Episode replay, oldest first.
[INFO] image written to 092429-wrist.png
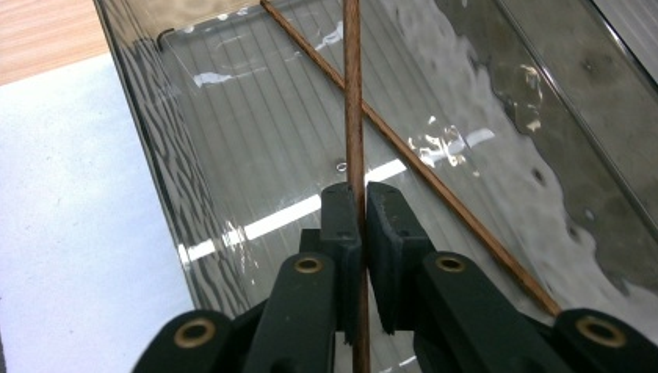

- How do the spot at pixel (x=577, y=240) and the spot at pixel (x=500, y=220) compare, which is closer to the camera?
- Comparing how far the spot at pixel (x=577, y=240) and the spot at pixel (x=500, y=220) are from the camera, the nearer is the spot at pixel (x=577, y=240).
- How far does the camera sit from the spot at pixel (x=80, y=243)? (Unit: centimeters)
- The camera is separated from the spot at pixel (x=80, y=243) by 18.4 cm.
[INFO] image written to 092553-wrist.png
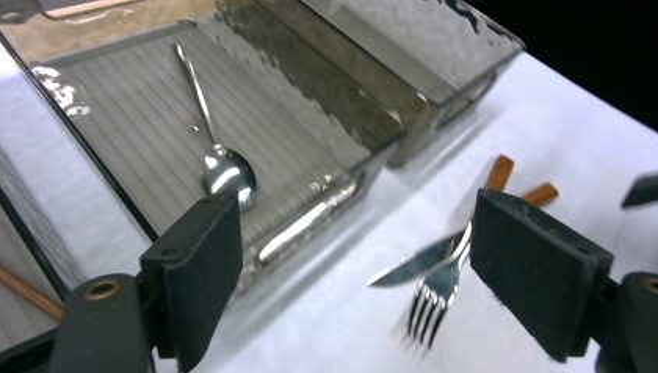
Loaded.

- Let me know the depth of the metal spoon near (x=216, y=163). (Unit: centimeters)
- The camera is separated from the metal spoon near (x=216, y=163) by 25.4 cm.
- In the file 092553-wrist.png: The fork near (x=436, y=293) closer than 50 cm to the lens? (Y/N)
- Y
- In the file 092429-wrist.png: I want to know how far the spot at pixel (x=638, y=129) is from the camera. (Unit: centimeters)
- The camera depth at the spot at pixel (x=638, y=129) is 14.3 cm.
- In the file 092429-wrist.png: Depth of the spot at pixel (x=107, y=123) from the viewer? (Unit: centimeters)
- Relative to the camera, the spot at pixel (x=107, y=123) sits at a depth of 20.5 cm.
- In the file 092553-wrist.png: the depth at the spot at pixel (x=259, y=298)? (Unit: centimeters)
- The z-distance from the camera to the spot at pixel (x=259, y=298) is 21.3 cm.
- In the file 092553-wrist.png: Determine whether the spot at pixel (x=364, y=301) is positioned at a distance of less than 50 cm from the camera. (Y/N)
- Y
